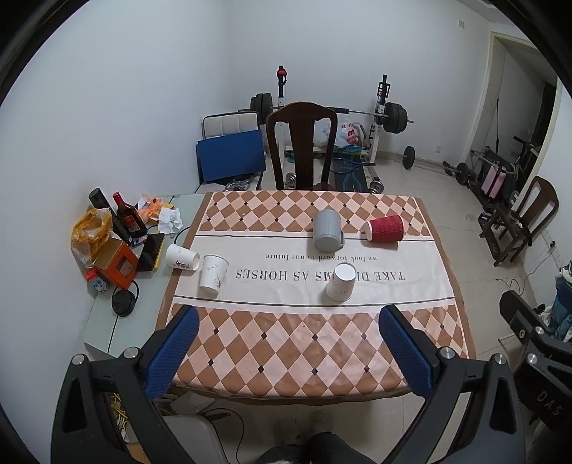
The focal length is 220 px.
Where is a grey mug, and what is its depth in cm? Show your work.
Pixel: (327, 230)
Edge pixels: (324, 209), (330, 253)
Span in pixels = √((330 − 324)² + (253 − 209)²) = 44 px
Physical span ≈ 11.9 cm
Depth = focal length × physical span / span in pixels = 220 × 11.9 / 44 = 59.5 cm
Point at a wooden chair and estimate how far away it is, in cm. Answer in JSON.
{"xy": [302, 142], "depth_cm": 107.6}
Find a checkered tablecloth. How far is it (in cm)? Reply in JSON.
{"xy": [286, 342], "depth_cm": 42.7}
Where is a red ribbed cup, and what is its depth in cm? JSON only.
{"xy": [385, 230], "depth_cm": 55.7}
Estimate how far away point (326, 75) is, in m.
1.560
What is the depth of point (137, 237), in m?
0.620
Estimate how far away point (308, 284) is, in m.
0.520
